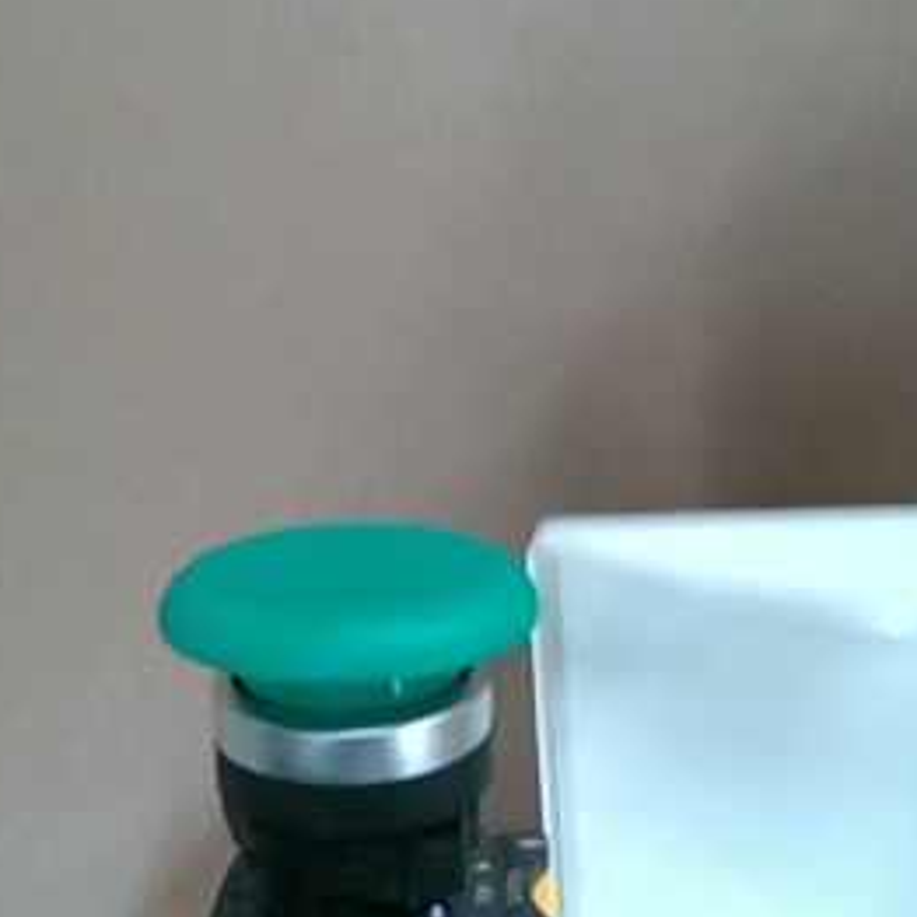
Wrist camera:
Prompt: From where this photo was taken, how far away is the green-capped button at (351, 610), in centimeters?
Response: 13.0

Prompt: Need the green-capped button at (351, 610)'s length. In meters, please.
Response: 0.037

